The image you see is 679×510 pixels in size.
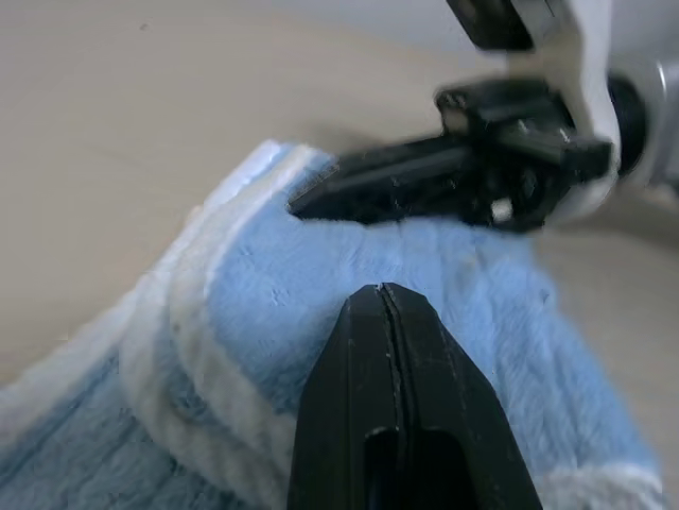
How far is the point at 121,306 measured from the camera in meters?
0.10

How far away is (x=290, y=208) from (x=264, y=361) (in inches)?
2.46

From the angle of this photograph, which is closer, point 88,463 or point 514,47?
point 88,463

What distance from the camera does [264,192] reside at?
0.14 metres

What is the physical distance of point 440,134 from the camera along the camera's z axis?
0.508 feet

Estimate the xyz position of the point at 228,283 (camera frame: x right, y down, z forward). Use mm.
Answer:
(-27, 6, 103)

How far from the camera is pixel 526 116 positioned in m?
0.14

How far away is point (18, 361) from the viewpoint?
98mm

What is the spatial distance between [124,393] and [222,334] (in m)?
0.02

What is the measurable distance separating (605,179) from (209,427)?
14.2cm

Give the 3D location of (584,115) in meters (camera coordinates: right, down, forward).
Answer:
(0.083, -0.048, 0.141)

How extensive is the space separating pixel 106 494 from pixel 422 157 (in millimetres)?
126

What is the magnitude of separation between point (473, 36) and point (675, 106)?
0.252 ft

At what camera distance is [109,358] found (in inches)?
3.59

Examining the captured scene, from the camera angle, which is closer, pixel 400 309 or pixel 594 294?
pixel 400 309

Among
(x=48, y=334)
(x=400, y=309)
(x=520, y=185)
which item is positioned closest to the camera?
(x=400, y=309)

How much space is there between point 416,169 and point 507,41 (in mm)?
59

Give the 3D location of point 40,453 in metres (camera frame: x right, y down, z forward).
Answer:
(-0.057, 0.038, 0.079)

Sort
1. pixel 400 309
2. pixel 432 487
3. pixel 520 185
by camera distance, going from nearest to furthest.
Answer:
pixel 432 487 → pixel 400 309 → pixel 520 185

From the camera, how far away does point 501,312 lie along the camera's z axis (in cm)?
11.1

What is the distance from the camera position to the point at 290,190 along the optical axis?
14.4cm

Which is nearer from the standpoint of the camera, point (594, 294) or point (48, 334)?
point (48, 334)

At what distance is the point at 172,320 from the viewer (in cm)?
9.5
